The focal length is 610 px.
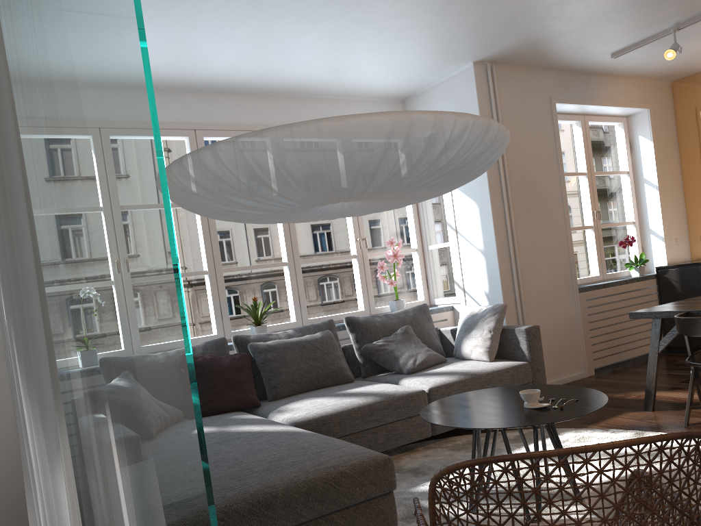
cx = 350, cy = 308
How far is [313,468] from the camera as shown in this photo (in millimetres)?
2393

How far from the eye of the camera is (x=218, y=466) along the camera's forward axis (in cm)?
255

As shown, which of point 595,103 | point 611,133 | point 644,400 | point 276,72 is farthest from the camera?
point 611,133

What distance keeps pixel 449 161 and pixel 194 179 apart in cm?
91

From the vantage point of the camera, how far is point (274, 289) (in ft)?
178

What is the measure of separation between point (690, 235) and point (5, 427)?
6512 mm

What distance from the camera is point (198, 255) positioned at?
178 ft

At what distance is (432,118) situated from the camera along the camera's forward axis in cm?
195

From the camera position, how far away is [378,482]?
2.44 m

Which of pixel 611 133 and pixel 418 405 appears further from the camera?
pixel 611 133

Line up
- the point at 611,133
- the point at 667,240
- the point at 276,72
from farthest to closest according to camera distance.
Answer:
1. the point at 611,133
2. the point at 667,240
3. the point at 276,72

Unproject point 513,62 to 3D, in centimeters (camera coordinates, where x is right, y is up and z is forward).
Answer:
(137, 207, 509)

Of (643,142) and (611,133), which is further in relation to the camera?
(611,133)

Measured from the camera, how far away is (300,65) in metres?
4.50

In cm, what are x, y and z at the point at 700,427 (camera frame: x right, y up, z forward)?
(208, -71, 360)

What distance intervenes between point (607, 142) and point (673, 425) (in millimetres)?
51578

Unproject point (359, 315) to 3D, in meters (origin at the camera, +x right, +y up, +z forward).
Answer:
(0.08, -0.06, 5.40)

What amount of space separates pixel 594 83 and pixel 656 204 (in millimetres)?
1439

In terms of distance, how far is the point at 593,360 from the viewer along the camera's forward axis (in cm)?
560

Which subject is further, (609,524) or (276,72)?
(276,72)

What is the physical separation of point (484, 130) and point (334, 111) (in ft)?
11.4

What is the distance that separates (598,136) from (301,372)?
51731 millimetres

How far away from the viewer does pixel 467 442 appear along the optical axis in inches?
155
